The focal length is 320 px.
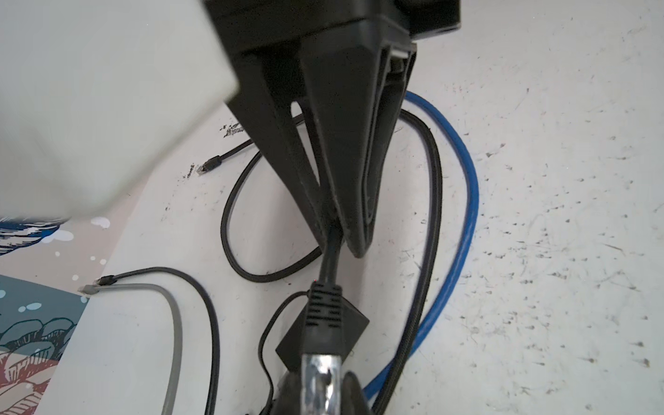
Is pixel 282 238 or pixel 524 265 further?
pixel 282 238

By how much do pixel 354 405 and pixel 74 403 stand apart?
1.439 feet

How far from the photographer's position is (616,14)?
0.716 feet

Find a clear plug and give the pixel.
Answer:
[321,399]

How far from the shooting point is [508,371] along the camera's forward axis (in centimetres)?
15.9

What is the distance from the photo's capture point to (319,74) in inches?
3.33

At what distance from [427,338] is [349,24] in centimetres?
16.4

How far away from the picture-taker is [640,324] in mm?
143

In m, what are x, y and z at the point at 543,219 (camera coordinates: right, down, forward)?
(0.118, 0.006, 0.183)

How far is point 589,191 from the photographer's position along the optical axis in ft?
0.58

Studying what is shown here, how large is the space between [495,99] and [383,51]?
0.19m

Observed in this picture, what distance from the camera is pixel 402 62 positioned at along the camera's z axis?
115mm

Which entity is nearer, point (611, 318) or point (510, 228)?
point (611, 318)

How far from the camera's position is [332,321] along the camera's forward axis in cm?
9.8

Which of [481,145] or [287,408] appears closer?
[287,408]

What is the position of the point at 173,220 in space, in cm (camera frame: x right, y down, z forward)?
(-22.0, 1.7, 42.9)

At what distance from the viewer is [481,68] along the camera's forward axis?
0.26 m

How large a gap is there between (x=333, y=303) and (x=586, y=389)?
0.409 feet

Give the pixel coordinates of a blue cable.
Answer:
[473, 204]
